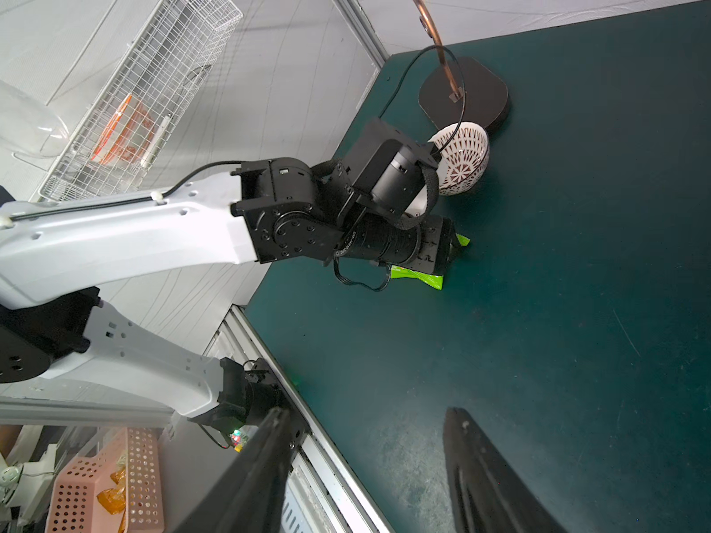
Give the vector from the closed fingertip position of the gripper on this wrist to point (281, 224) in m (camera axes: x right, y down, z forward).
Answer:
(-0.058, -0.080, 0.136)

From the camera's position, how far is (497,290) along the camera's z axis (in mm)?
392

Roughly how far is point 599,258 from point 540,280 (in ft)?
0.21

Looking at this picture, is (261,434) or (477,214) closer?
(261,434)

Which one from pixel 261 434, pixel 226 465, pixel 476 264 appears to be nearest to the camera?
pixel 261 434

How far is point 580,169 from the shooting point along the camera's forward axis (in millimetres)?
393

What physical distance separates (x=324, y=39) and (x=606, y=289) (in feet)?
2.35

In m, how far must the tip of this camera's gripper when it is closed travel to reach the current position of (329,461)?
0.40

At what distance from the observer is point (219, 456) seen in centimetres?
57.4

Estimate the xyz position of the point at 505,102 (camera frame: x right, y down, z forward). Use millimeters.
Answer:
(248, -252, 488)

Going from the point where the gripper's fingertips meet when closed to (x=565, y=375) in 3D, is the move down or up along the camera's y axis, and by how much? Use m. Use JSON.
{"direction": "down", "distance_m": 0.058}

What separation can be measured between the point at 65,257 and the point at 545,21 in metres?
0.72

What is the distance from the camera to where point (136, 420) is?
2.275 ft

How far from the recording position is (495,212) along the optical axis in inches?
17.29

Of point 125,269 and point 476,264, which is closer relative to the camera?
point 125,269

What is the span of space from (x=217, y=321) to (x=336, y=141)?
53.4cm

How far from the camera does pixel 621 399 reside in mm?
286

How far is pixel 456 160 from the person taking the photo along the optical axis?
0.47 meters

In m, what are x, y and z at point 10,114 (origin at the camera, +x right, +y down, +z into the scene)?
(-0.503, -0.207, 0.432)

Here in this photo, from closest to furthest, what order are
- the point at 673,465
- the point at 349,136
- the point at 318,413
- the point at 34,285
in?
1. the point at 34,285
2. the point at 673,465
3. the point at 318,413
4. the point at 349,136

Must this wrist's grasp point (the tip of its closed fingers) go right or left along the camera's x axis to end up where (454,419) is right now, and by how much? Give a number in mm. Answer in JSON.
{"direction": "right", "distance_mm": 29}

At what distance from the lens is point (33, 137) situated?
0.45m

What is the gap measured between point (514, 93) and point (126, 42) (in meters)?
0.66

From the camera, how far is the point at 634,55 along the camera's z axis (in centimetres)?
41.1

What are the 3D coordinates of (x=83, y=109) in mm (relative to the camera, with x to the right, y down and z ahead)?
(-455, -245, 495)

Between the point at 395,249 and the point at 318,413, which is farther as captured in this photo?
the point at 318,413

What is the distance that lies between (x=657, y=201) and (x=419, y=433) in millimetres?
369
